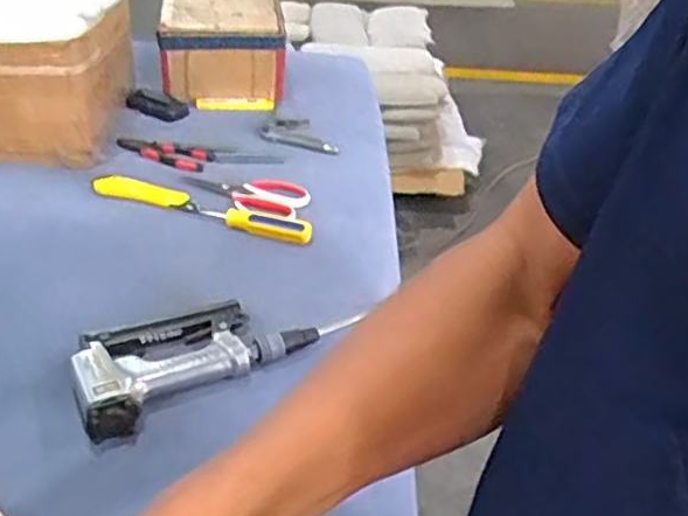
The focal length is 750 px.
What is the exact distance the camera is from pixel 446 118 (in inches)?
100.63

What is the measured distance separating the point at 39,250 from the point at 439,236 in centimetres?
157.0

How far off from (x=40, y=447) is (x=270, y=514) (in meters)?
0.455

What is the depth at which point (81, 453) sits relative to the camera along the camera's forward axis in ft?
2.268

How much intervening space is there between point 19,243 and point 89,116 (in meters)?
0.217

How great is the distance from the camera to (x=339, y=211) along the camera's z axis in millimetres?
1098

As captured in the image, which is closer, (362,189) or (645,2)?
(362,189)

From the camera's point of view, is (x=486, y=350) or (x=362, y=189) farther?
(x=362, y=189)

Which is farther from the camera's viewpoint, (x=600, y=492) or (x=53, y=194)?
(x=53, y=194)

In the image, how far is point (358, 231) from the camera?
1.075 meters

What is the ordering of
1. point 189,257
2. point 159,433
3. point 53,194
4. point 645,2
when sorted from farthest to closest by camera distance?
point 645,2 > point 53,194 > point 189,257 > point 159,433

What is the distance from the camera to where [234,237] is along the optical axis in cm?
99.4

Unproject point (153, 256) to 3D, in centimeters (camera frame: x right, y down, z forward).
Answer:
(-25.0, -0.2, 97.0)

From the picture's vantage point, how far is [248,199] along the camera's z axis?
104.0 cm

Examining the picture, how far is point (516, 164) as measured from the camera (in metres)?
2.658

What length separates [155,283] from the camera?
3.112 ft

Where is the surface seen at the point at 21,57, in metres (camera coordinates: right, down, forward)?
(-0.435, -0.271, 0.980)

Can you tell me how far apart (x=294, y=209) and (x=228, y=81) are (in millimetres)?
345

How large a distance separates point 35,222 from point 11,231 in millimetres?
35

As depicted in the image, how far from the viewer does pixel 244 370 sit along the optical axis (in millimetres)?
768

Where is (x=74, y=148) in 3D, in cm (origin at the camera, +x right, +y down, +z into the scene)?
(-39.8, -16.1, 107.8)

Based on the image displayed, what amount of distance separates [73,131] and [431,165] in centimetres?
152.2

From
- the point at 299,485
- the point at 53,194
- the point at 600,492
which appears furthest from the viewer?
the point at 53,194
